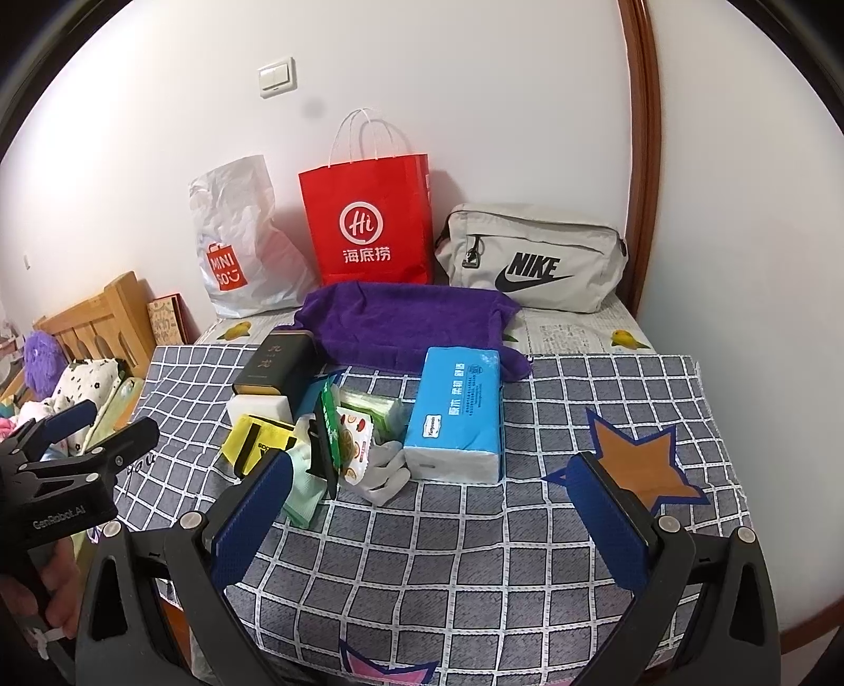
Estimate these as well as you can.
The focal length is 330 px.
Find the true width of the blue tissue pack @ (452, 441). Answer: ~87 mm
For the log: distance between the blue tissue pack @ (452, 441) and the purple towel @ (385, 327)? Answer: ~305 mm
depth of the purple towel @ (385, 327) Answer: ~546 mm
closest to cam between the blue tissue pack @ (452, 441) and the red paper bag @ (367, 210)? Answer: the blue tissue pack
